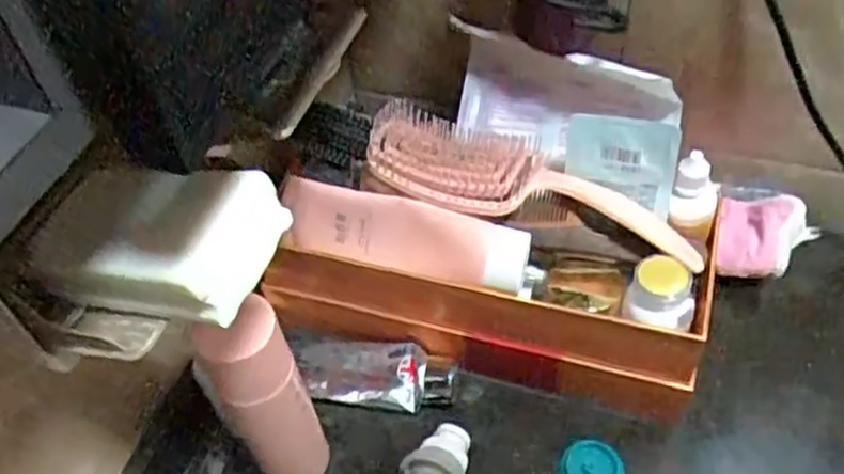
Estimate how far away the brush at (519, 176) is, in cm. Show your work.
Edges: (368, 137), (699, 252)
Real size across the line of sight: about 23.1 cm
Size in pixels = sqrt((699 - 368)^2 + (252 - 137)^2) = 350 px
Focal length: about 770 px
Distance from the camera = focal length * real size / size in pixels = 770 * 23.1 / 350 = 50.8 cm
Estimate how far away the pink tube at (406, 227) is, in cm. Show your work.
Edges: (280, 200), (530, 249)
Real size across the line of sight: about 17.4 cm
Size in pixels = sqrt((530 - 280)^2 + (249 - 200)^2) = 255 px
Distance from the camera = focal length * real size / size in pixels = 770 * 17.4 / 255 = 52.5 cm
